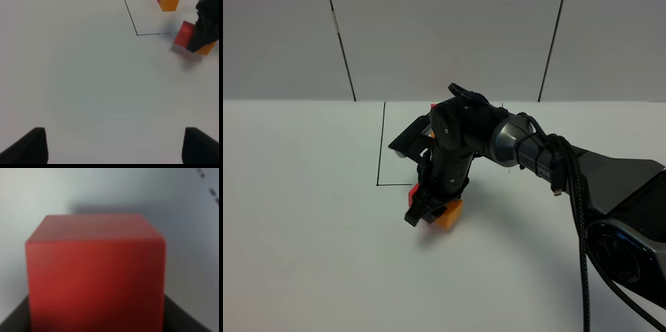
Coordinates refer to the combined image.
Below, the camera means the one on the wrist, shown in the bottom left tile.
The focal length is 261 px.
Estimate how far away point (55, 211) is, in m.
0.144
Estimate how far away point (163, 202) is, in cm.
14.3
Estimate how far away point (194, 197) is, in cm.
14.2
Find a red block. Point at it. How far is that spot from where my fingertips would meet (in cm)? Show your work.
Where the fingertips would meet: pixel (91, 297), depth ~ 12.0 cm
Red block: pixel (95, 271), depth ~ 8.4 cm
Ahead = object depth - fingertip depth = 8.4 - 12.0 = -3.6 cm
Right of the fingertips ~ 0.0 cm
Down from the fingertips ~ -1.7 cm
Total distance = sqrt(ahead**2 + right**2 + down**2) = sqrt((-3.6)**2 + 0.0**2 + (-1.7)**2) = 4.0 cm
